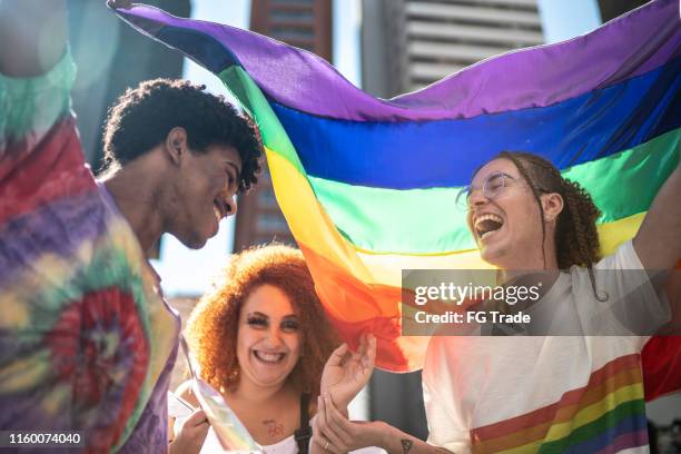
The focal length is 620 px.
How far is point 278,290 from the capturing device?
327 cm

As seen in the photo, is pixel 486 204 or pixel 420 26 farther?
pixel 420 26

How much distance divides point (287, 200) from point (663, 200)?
1724 mm

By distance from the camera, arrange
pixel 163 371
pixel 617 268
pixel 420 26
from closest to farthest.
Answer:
pixel 163 371, pixel 617 268, pixel 420 26

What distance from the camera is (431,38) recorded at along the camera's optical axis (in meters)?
41.2

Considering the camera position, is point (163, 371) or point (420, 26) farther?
point (420, 26)

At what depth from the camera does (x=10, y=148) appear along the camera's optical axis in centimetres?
201

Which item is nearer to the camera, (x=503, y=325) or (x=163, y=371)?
(x=163, y=371)

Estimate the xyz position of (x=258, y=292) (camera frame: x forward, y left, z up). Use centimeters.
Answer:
(329, 43, -34)

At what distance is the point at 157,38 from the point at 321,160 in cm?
98

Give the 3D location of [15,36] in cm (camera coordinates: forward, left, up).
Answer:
(193, 101, 59)

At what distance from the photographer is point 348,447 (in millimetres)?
2701

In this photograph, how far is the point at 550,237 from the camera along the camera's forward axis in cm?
300

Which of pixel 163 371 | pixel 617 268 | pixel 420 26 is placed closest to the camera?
pixel 163 371

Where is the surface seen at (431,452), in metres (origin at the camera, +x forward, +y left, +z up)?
(2.70, -0.39, -0.98)

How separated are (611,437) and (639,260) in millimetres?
781

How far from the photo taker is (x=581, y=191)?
3.15 m

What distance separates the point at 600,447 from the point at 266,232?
1509 inches

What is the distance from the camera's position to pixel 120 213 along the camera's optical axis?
2.33 m

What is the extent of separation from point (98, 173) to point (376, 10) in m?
42.2

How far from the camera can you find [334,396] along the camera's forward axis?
2.79 meters

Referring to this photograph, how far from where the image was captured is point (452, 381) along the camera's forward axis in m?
2.86

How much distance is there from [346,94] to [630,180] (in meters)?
1.50
